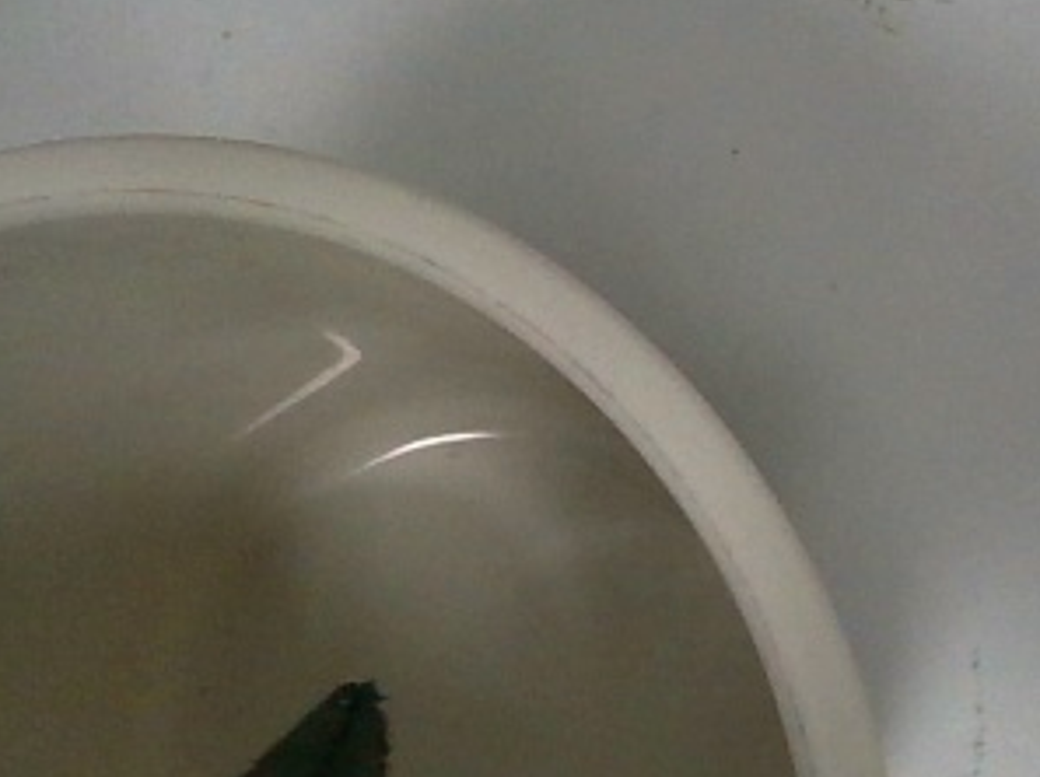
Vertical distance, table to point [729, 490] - 3 in
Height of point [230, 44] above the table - 0 in
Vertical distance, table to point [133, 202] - 3 in
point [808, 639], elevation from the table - 3 in
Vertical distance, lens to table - 7 in
